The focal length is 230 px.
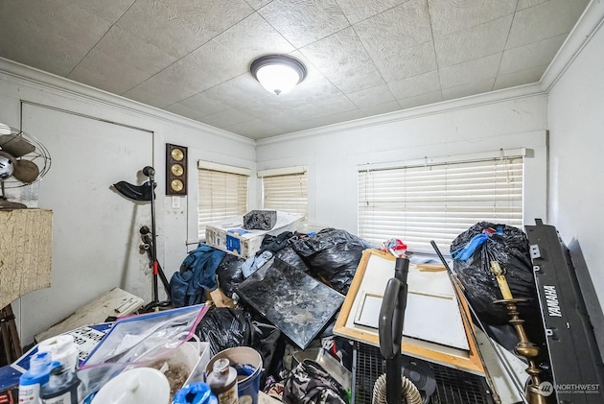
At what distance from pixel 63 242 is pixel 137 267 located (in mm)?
653

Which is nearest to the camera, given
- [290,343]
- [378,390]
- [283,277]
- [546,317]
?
[378,390]

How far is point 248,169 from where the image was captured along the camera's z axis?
372 centimetres

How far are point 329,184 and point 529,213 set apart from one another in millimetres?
1989

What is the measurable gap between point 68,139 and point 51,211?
1090 millimetres

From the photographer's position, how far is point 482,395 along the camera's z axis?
0.94m

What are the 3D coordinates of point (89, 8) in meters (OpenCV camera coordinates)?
(-1.12, -1.02, 1.23)

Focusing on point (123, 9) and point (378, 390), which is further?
point (123, 9)

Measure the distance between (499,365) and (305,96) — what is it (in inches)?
91.6

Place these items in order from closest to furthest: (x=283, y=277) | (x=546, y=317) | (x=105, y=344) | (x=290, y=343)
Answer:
1. (x=105, y=344)
2. (x=546, y=317)
3. (x=290, y=343)
4. (x=283, y=277)

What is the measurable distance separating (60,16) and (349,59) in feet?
5.62

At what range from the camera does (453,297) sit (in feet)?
4.25

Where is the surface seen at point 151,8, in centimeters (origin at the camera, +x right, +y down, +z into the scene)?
(-80, -103, 123)

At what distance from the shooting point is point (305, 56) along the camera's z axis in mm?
1629

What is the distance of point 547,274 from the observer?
49.7 inches

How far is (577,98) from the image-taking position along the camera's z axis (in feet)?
4.79

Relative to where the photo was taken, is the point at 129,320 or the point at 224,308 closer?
the point at 129,320

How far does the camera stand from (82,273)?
6.96 feet

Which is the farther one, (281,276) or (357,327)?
(281,276)

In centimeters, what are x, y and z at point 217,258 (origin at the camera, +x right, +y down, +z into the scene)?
(-96, 64, 264)

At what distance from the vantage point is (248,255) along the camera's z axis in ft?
7.99

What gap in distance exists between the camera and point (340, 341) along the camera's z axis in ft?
4.74

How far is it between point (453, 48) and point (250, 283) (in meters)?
2.26
